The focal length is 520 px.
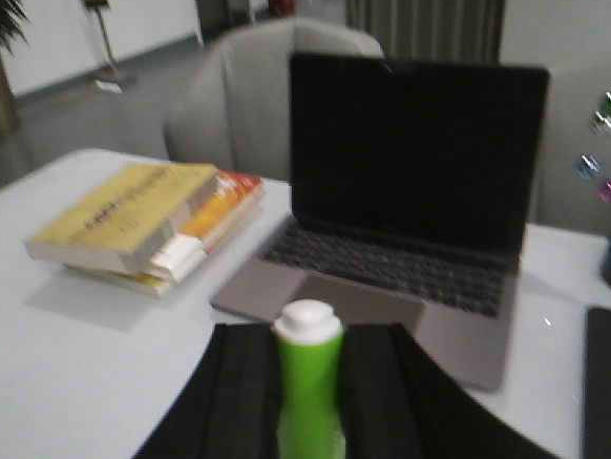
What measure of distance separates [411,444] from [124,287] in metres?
0.576

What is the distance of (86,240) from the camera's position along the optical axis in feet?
1.894

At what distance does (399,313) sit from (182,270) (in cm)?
24.9

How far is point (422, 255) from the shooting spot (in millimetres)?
625

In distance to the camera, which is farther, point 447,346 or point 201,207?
point 201,207

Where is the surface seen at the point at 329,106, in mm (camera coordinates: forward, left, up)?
(643, -29, 153)

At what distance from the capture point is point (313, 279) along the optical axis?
23.33 inches

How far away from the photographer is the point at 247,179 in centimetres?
75.2

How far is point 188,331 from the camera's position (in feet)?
1.776

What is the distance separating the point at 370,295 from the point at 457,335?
101mm

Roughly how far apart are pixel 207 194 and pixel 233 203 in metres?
0.036

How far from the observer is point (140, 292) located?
0.601 m

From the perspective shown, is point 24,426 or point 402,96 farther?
point 402,96

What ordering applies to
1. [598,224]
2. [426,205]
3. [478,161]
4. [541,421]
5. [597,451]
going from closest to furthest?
1. [597,451]
2. [541,421]
3. [478,161]
4. [426,205]
5. [598,224]

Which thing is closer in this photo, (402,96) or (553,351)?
(553,351)

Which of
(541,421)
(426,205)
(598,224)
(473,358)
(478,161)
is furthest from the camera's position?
(598,224)

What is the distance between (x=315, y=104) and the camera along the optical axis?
2.135ft

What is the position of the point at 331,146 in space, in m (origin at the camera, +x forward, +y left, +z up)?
(0.662, -0.033, 0.106)

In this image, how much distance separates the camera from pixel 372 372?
0.329 ft

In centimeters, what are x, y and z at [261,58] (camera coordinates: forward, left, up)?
(107.0, 9.0, 35.4)

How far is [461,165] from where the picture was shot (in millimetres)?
601

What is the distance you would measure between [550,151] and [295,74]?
16.08 inches

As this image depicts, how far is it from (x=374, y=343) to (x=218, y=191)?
2.064ft
